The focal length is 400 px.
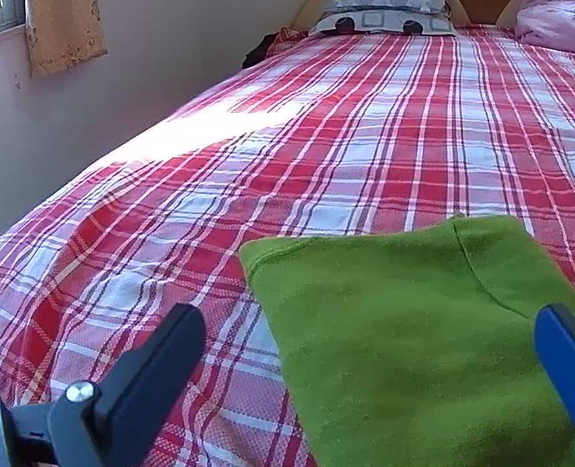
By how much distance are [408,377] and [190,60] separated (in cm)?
198.2

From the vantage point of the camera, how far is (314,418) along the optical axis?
0.185m

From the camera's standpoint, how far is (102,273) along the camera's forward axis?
1.049ft

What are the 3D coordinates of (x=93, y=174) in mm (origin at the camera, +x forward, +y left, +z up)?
(477, 260, 69)

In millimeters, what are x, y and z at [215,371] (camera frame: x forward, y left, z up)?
(235, 47, -85)

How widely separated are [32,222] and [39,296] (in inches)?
5.62

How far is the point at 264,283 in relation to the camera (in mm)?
275

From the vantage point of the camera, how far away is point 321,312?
236 mm

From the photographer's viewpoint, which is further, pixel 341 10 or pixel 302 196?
pixel 341 10

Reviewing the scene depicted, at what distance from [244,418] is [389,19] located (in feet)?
5.266

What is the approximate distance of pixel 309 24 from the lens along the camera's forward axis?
71.11 inches

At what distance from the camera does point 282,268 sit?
0.280 m

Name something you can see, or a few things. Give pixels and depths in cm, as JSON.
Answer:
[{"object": "patterned pillow", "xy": [389, 15], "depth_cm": 141.2}, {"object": "folded green knit garment", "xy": [430, 373], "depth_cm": 18.4}, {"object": "red plaid bed", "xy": [444, 139], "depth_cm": 48.4}]

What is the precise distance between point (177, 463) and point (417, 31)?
1615mm

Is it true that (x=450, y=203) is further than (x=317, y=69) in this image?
No

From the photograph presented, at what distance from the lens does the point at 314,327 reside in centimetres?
22.8

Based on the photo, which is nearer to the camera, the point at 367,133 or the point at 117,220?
the point at 117,220

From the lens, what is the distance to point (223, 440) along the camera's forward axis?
19.3cm
